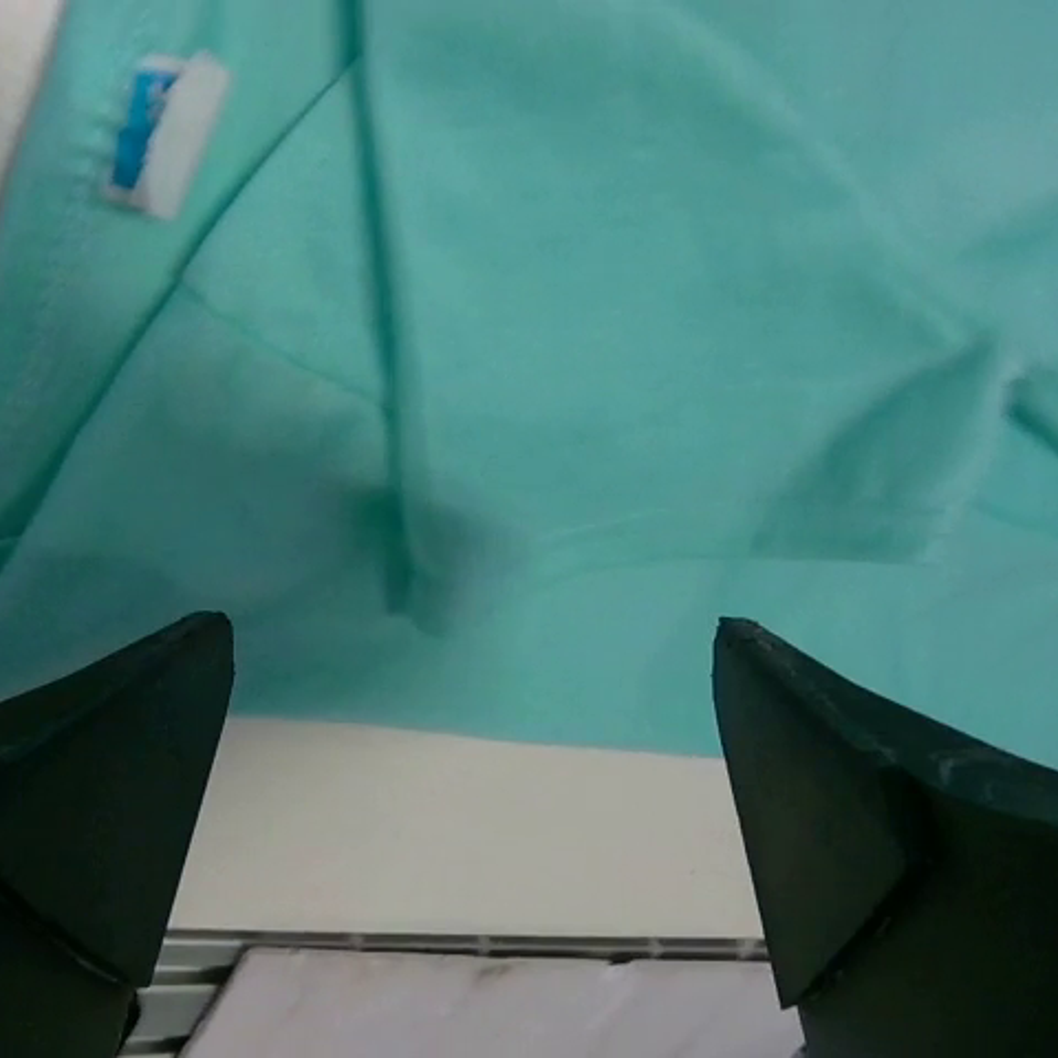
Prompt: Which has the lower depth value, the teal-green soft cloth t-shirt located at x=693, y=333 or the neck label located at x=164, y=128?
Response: neck label

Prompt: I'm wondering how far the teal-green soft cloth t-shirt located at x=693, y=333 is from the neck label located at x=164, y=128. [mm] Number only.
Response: 126

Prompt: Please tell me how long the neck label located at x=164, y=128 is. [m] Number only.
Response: 0.026

